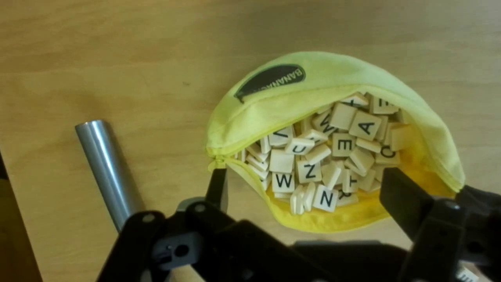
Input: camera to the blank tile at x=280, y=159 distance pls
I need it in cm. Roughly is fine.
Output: 23 centimeters
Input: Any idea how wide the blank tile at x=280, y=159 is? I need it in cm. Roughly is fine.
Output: 2 centimeters
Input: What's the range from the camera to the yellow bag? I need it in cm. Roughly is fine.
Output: 19 centimeters
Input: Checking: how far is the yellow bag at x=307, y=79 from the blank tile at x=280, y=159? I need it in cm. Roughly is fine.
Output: 7 centimeters
